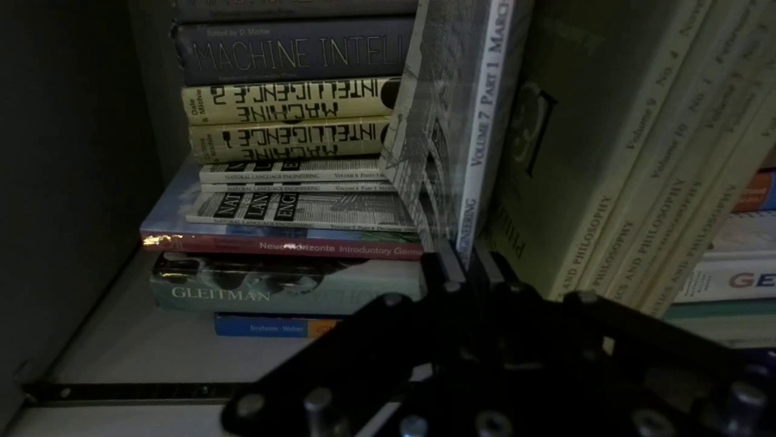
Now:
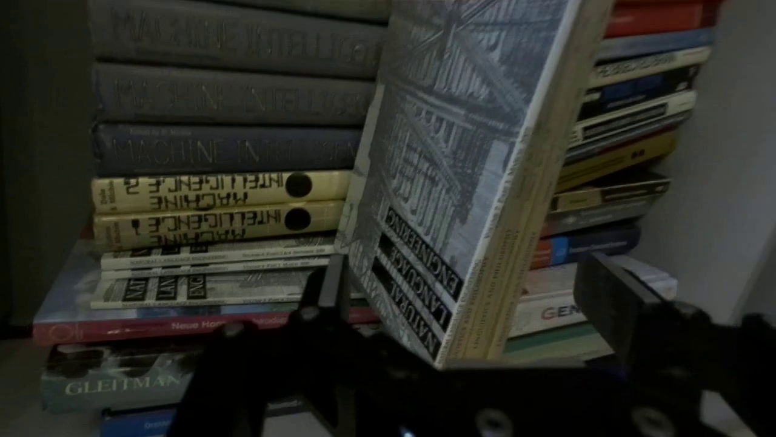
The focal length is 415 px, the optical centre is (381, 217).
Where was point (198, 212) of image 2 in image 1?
[287, 124]
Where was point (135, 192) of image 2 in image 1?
[222, 102]
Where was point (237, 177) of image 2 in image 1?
[326, 85]
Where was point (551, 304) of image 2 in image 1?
[750, 268]
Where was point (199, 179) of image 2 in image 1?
[284, 88]
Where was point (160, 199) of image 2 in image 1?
[247, 110]
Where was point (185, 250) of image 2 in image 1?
[278, 166]
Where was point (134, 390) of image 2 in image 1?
[229, 300]
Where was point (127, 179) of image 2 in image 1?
[213, 88]
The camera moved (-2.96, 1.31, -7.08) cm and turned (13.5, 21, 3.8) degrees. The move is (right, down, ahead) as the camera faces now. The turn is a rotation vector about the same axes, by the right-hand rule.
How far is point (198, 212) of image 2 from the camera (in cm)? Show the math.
In image 1: (287, 124)
Lens distortion: small
With the camera's turn undone = (287, 124) rotated by (-13.5, -21, -3.8) degrees = (104, 230)
Parallax in x = 104 - 198 = -94 px
Pixels from centre = 104 - 381 = -277 px
Depth = (focal length * move right - pixels from centre * move ahead) / parallax = (415 * (-2.96) - (-277) * (-7.08)) / (-94) = (-1228.4 - 1961.16) / (-94) = -3189.56 / (-94) = 33.9 cm
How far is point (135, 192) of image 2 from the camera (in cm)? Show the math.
In image 1: (222, 102)
Lens distortion: small
With the camera's turn undone = (222, 102) rotated by (-13.5, -21, -3.8) degrees = (13, 207)
Parallax in x = 13 - 135 = -122 px
Pixels from centre = 13 - 381 = -368 px
Depth = (focal length * move right - pixels from centre * move ahead) / parallax = (415 * (-2.96) - (-368) * (-7.08)) / (-122) = (-1228.4 - 2605.44) / (-122) = -3833.84 / (-122) = 31.4 cm
